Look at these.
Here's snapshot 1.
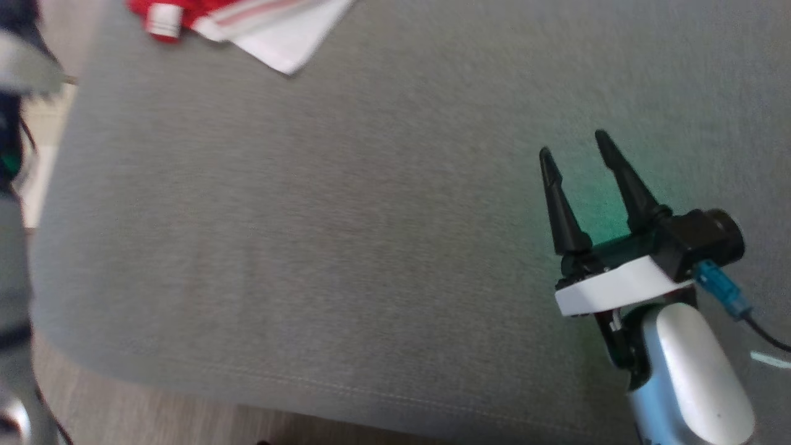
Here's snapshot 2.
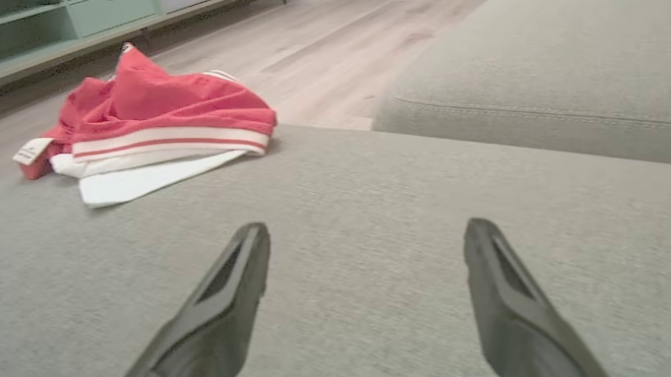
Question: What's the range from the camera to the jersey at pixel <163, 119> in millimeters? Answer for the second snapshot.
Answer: The jersey at pixel <163, 119> appears at a camera distance of 379 millimetres.

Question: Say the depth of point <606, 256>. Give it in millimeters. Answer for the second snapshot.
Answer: The depth of point <606, 256> is 211 millimetres.

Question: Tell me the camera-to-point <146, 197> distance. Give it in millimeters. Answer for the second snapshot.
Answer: From where the picture was taken, point <146, 197> is about 343 millimetres away.

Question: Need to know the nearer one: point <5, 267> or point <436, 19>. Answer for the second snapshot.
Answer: Of point <5, 267> and point <436, 19>, nearest the camera position is point <5, 267>.

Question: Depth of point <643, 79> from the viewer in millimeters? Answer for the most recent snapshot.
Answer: The estimated depth of point <643, 79> from the camera is 448 millimetres.

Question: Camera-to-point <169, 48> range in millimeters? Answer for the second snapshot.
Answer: Point <169, 48> lies at roughly 2472 millimetres from the camera.

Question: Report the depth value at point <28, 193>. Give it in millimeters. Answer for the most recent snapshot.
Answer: From where the picture was taken, point <28, 193> is about 397 millimetres away.

